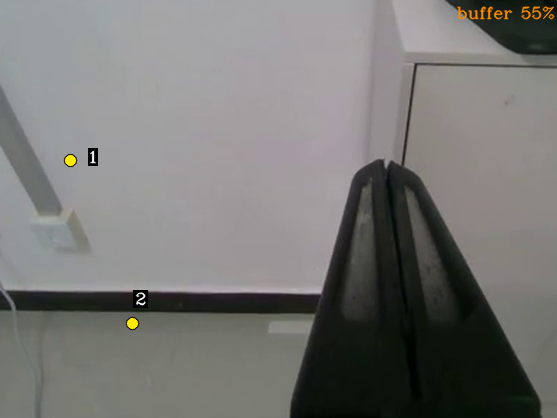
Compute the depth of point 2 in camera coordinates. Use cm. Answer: Roughly 100.2cm from the viewpoint.
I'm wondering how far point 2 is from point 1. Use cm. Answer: roughly 39.1cm
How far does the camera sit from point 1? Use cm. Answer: The camera is 76.5cm from point 1.
